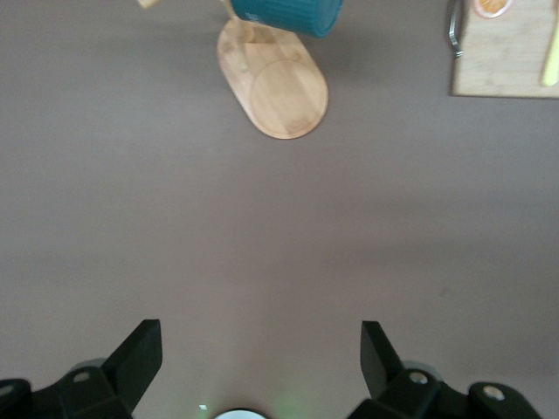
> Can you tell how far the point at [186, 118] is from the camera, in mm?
The camera is separated from the point at [186, 118] by 577mm.
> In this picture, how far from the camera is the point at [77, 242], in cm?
The point at [77, 242] is at a depth of 61.7cm.
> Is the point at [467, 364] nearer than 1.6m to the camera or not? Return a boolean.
true
